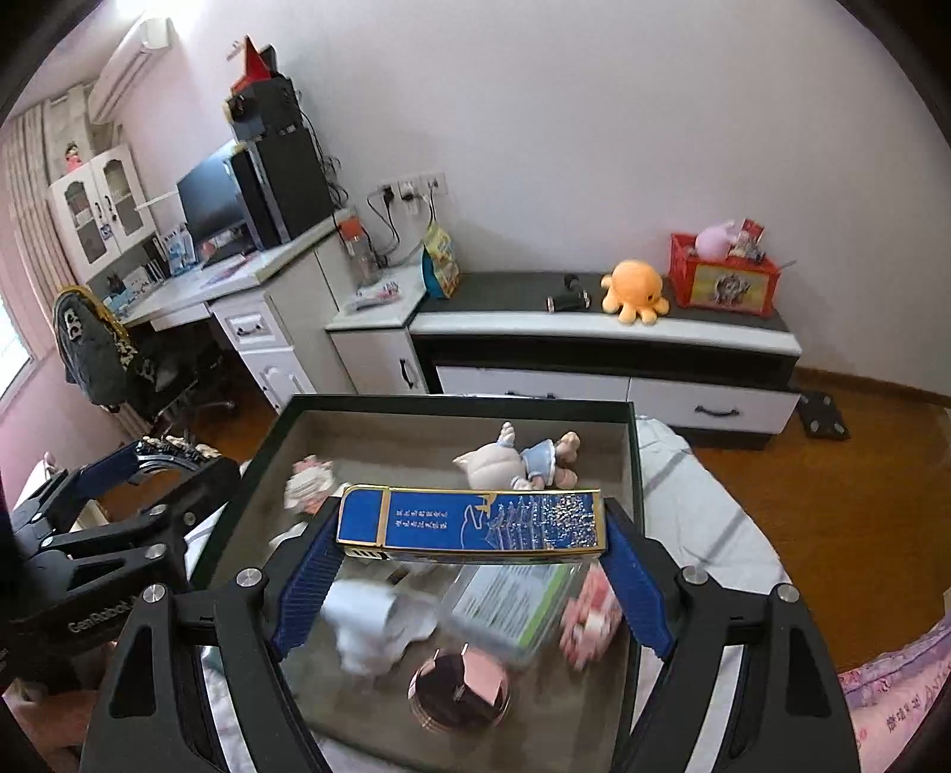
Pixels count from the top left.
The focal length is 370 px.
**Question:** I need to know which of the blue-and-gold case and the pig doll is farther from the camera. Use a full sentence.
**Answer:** Of the pair the blue-and-gold case and the pig doll, the one farther out is the pig doll.

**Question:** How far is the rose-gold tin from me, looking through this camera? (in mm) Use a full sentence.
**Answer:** In camera coordinates, the rose-gold tin has a depth of 126 millimeters.

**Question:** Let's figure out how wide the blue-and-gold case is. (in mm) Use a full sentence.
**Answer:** The estimated width of the blue-and-gold case is 21 millimeters.

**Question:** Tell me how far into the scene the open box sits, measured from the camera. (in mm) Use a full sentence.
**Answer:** The picture puts the open box at a depth of 203 millimeters.

